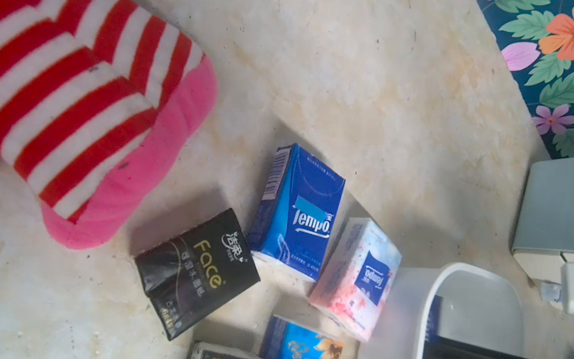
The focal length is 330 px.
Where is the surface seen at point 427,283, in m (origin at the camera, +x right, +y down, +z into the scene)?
(0.101, 0.071, 0.238)

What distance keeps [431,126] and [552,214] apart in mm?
216

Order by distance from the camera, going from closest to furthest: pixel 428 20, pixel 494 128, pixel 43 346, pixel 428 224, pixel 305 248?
1. pixel 43 346
2. pixel 305 248
3. pixel 428 224
4. pixel 428 20
5. pixel 494 128

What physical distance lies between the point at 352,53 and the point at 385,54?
0.046 metres

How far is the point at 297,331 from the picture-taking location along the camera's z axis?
21.1 cm

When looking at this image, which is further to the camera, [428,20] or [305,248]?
[428,20]

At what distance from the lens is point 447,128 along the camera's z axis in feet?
1.245

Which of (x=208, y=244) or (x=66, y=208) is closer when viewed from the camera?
(x=66, y=208)

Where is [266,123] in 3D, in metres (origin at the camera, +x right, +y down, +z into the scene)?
(-0.015, -0.037, 0.244)

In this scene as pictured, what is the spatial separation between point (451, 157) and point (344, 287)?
0.225m

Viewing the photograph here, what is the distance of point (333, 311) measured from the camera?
0.754 ft

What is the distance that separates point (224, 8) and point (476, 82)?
338mm

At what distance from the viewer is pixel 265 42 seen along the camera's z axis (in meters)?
0.249

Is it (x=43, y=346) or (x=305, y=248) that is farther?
(x=305, y=248)

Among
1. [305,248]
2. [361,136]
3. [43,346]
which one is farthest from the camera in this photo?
[361,136]

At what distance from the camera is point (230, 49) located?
233 mm

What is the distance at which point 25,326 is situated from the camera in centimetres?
15.4

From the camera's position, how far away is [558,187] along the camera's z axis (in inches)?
17.40

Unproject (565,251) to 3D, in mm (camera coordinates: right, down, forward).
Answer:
(327, 80, 393)

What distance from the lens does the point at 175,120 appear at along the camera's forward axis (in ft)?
0.448

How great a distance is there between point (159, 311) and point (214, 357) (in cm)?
4.2

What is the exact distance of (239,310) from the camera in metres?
0.219

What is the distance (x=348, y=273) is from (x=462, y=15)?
13.76 inches
